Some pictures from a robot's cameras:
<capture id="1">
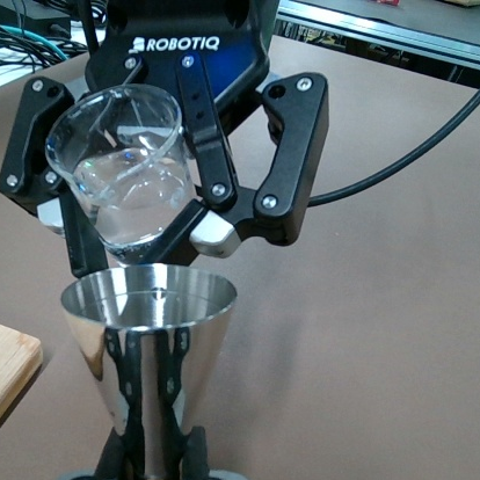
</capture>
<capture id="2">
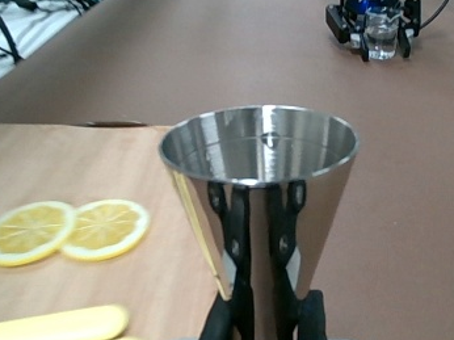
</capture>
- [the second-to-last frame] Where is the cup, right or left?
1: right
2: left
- 2: left
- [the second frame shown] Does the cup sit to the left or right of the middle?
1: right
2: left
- 1: right
